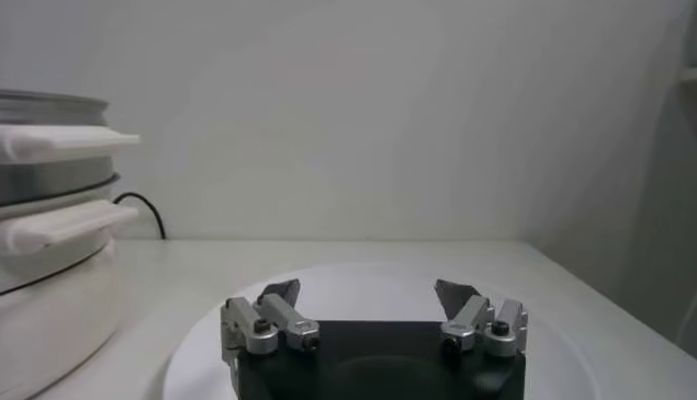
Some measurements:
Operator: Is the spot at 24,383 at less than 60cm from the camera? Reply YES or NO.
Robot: YES.
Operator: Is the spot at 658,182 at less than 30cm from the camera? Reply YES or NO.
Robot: NO.
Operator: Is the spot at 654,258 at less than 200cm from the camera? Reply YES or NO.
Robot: YES.
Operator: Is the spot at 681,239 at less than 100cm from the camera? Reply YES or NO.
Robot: YES.
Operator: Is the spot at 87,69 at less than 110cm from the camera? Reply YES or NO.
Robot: YES.
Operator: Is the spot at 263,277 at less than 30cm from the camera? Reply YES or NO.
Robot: NO.
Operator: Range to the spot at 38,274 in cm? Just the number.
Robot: 25.9
